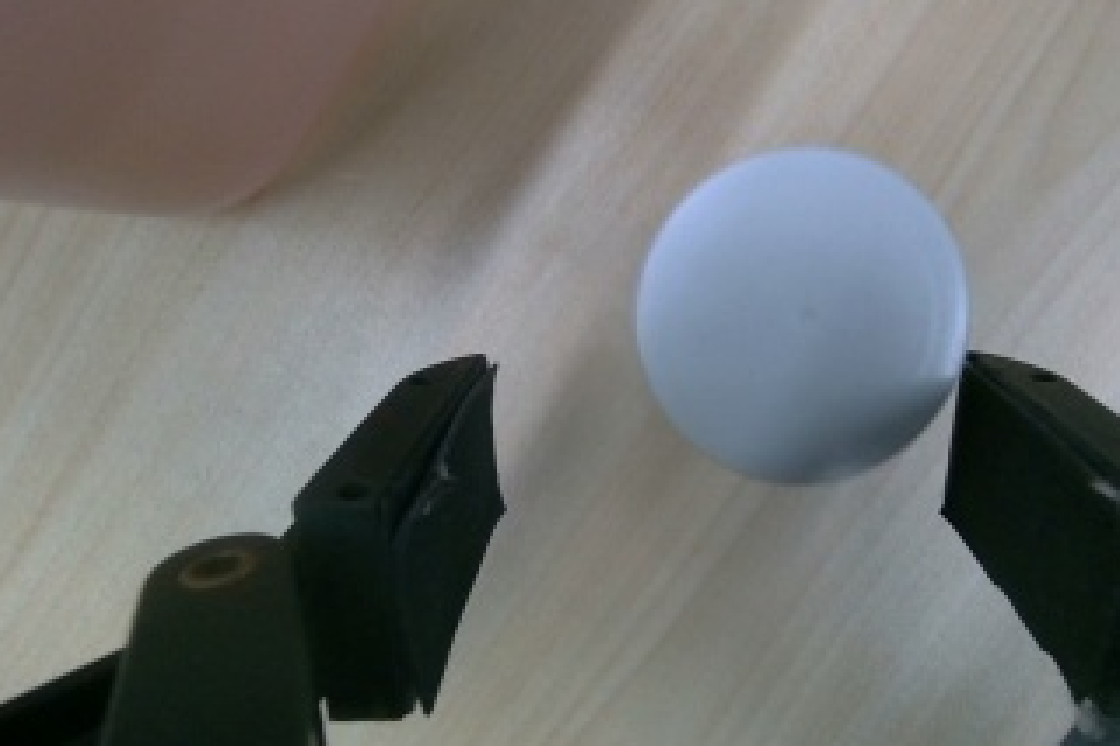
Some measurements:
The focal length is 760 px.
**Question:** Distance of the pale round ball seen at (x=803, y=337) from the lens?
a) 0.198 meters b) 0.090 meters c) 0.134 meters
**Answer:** b

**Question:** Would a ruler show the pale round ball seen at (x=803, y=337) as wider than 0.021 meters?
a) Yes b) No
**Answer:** a

